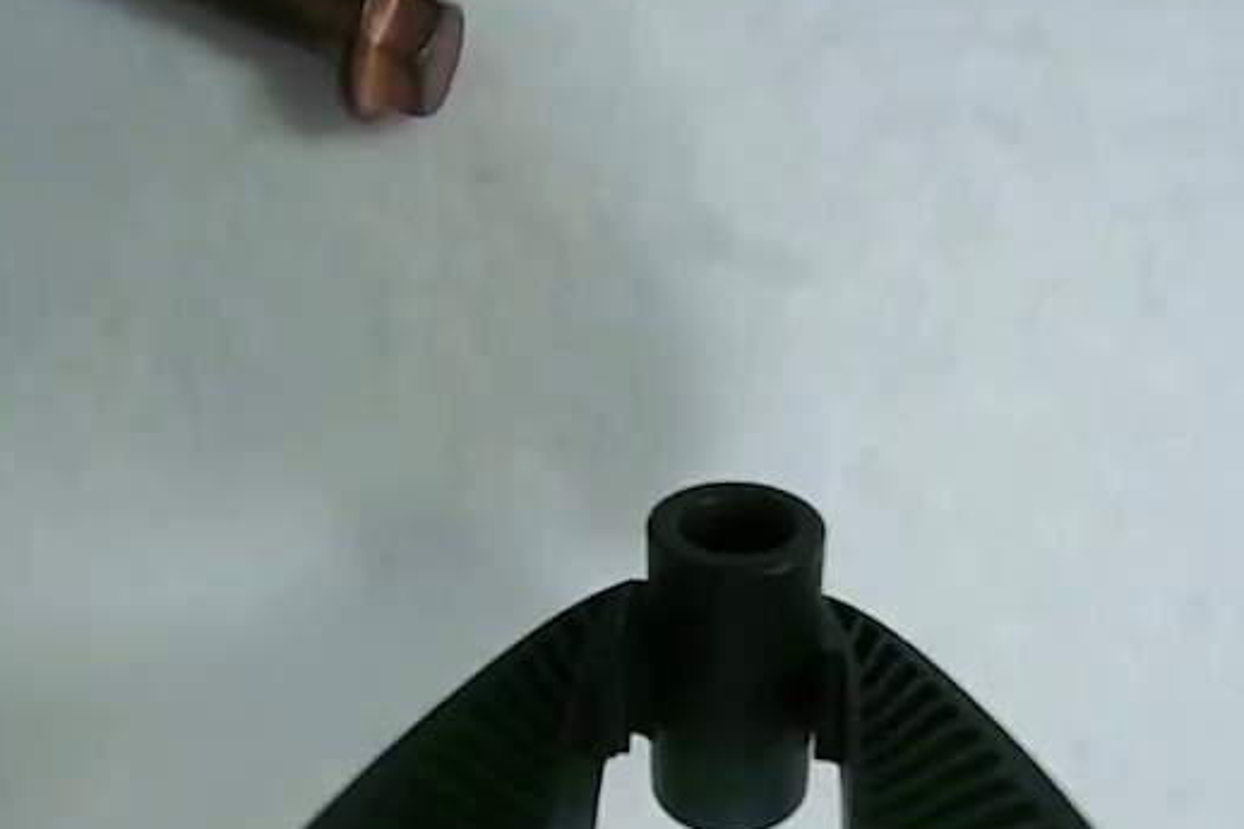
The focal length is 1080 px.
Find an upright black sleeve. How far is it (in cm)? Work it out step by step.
Position in the image: (738, 652)
Edges: (652, 659), (841, 659)
Size in pixels = 841 - 652 = 189 px
True size: about 2.1 cm
Depth = focal length * true size / size in pixels = 1080 * 2.1 / 189 = 12.0 cm
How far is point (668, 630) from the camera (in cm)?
11.8
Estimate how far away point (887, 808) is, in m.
0.092
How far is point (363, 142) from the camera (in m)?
0.141
